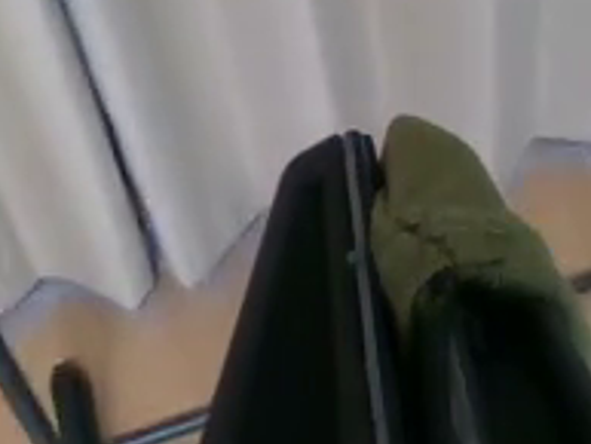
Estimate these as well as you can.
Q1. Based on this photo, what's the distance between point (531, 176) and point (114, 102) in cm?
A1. approx. 54.1 cm

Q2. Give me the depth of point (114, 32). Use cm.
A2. approx. 87.6 cm

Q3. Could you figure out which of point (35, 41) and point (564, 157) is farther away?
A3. point (564, 157)

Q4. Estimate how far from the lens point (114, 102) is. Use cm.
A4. approx. 93.9 cm

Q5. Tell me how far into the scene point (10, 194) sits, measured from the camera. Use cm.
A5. approx. 106.6 cm

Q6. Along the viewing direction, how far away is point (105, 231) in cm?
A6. approx. 106.1 cm

